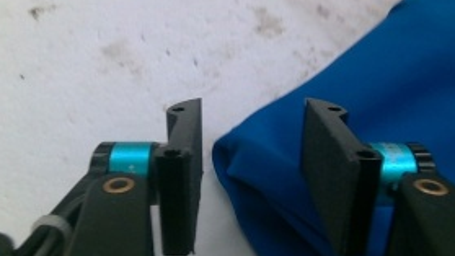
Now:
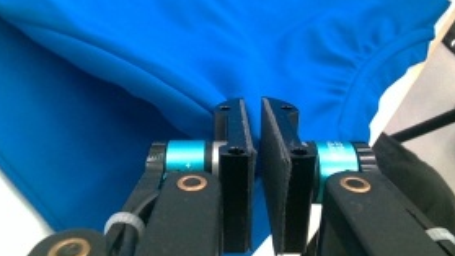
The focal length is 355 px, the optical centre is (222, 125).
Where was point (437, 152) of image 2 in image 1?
out of view
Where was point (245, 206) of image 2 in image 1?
on the gripper
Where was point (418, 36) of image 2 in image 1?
out of view
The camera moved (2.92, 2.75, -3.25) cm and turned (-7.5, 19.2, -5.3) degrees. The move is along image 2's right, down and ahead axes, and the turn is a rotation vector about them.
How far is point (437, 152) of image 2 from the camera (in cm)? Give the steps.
Same point in image 1: out of view, so can't triangulate
Estimated depth ≈ 125.6 cm
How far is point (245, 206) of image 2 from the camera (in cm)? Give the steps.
Same point in image 1: it moves with the camera, so can't triangulate
Estimated depth ≈ 8.3 cm
